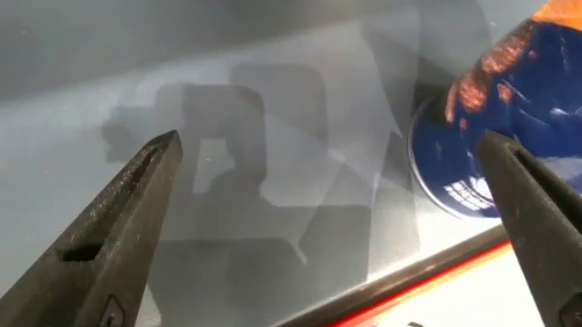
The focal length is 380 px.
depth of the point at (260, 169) The point at (260, 169) sits about 15.6 cm away.
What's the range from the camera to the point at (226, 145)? Depth: 15.7 cm.
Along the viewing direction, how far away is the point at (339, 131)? I'd say 16.6 cm.
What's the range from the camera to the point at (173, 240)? That's 14.5 cm.
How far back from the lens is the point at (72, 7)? Close to 16.4 cm.
